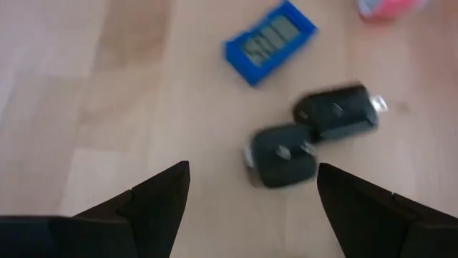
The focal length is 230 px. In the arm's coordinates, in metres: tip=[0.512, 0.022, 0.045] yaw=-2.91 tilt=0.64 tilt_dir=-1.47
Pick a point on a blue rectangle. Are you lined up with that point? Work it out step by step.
Blue rectangle: at (255, 72)
Where the gripper would land, going straight down: (240, 180)
Gap right in the picture ~ 0.008 m
Gap up in the picture ~ 0.070 m
Picture right, in the arm's axes = (cos(yaw), sin(yaw)) = (cos(-2.91), sin(-2.91)) = (-0.973, -0.230)
Picture up, in the arm's axes = (-sin(yaw), cos(yaw)) = (0.230, -0.973)
Move = gap right * picture right + gap up * picture up = 0.008 * (-0.973, -0.230) + 0.070 * (0.230, -0.973) = (0.008, -0.070) m
New position = tip + move = (0.512, 0.022) + (0.008, -0.070) = (0.520, -0.048) m
Length of the move = sqrt(0.008**2 + (-0.070)**2) = 0.070 m
Lined up (within 0.02 m)? 0.070 >= 0.02, so no
